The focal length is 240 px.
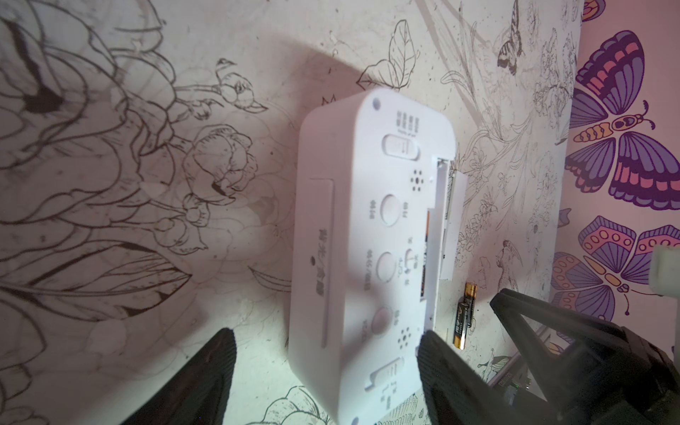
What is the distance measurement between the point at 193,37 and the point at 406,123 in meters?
0.091

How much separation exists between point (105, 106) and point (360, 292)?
0.356 feet

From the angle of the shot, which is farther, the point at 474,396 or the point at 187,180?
the point at 187,180

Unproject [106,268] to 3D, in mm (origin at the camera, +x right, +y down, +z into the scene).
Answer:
(-78, 20, 84)

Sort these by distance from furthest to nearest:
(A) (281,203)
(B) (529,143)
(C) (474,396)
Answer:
1. (B) (529,143)
2. (A) (281,203)
3. (C) (474,396)

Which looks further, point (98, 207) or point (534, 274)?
point (534, 274)

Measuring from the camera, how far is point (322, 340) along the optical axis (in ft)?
0.321

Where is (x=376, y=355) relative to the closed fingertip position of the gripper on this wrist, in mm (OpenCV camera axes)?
(21, 9, 8)

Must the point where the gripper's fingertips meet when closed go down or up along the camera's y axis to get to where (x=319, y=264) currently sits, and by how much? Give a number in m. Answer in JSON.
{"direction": "up", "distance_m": 0.029}

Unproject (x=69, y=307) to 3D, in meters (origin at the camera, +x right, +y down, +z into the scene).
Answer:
(-0.086, 0.031, 0.079)

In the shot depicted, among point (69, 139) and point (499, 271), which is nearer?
point (69, 139)

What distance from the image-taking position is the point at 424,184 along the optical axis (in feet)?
0.374

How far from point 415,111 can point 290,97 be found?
60 millimetres

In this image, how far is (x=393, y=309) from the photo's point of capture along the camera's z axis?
10.7 centimetres

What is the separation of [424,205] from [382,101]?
5.1 centimetres

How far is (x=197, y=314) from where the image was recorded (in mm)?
103

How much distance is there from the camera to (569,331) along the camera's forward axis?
0.611 feet

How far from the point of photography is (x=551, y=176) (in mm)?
444

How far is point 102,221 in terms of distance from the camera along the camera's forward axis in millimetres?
82

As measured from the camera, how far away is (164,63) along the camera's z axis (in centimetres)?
8.9

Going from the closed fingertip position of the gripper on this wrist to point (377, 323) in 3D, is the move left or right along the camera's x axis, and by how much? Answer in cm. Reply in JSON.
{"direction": "right", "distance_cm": 2.1}

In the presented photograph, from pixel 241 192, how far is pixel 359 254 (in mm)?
59

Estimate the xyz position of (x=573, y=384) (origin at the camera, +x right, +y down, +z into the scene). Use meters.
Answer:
(0.185, 0.123, 0.179)

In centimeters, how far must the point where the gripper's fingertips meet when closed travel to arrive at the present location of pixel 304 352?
2.1

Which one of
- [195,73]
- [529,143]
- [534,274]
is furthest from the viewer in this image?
[534,274]

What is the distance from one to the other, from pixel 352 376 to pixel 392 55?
6.93 inches

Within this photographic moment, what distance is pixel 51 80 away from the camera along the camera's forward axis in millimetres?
73
